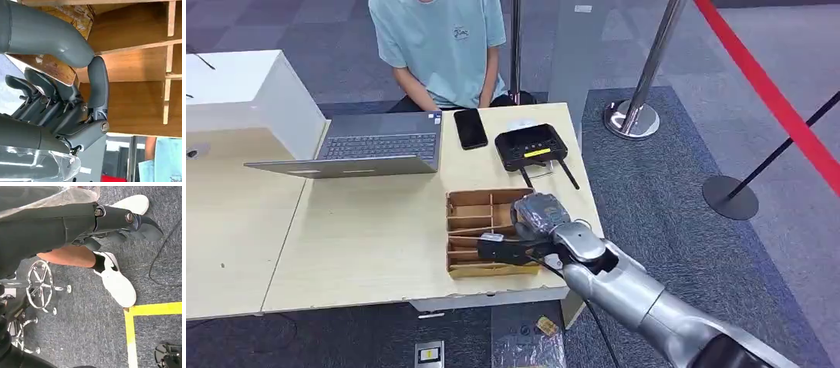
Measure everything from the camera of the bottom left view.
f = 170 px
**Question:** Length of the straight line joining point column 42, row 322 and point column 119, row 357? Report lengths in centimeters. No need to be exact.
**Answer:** 66 centimetres

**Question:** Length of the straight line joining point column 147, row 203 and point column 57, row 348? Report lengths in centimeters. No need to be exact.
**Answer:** 99 centimetres

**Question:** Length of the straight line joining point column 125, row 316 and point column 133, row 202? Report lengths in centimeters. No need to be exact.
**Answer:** 49 centimetres

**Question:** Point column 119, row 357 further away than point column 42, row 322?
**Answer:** no

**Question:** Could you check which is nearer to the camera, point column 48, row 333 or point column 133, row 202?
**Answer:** point column 133, row 202

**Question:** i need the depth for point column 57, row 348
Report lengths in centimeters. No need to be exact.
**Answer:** 110 centimetres

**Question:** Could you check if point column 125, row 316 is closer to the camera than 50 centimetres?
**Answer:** no

